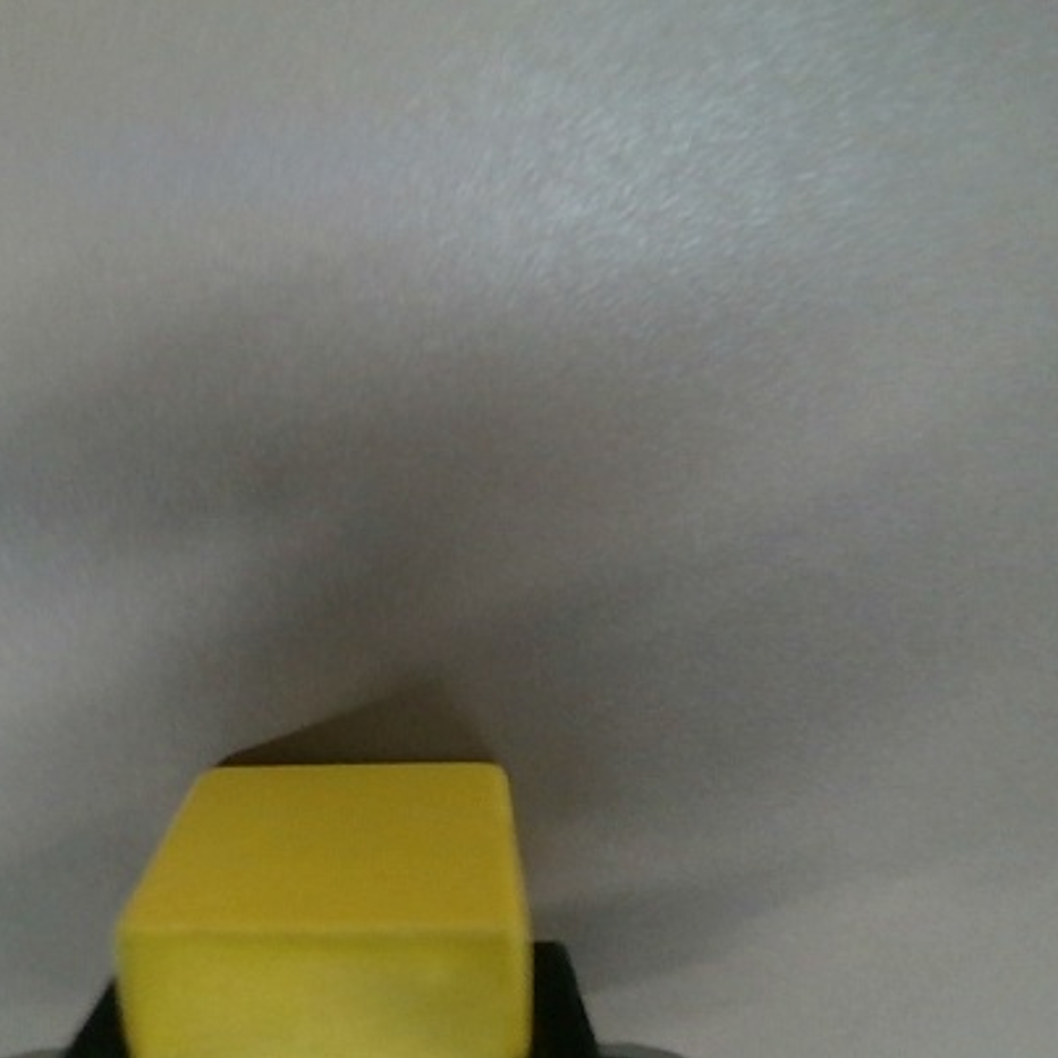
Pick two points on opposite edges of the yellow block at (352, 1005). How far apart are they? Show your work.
Real span ≈ 4.8 cm
Edge pixels: (121, 1005), (527, 1005)
Apparent span = 527 - 121 = 406 px
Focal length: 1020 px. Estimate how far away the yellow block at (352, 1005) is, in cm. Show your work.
Distance from the camera = focal length × real span / apparent span = 1020 × 4.8 / 406 = 12.1 cm
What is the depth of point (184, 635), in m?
0.16
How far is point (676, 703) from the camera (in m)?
0.16
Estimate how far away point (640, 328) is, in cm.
14.4
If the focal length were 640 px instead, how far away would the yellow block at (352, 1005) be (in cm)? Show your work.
Distance from the camera = focal length × real span / apparent span = 640 × 4.8 / 406 = 7.6 cm
